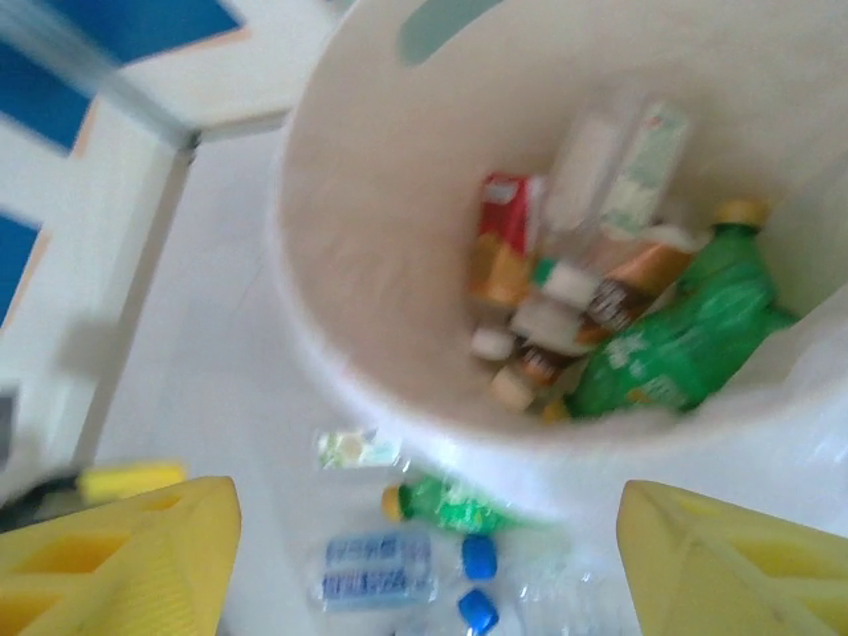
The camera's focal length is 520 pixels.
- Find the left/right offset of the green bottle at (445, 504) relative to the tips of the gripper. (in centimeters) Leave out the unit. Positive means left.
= -1.5
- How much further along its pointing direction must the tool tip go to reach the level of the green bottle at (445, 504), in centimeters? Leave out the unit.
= 22.3
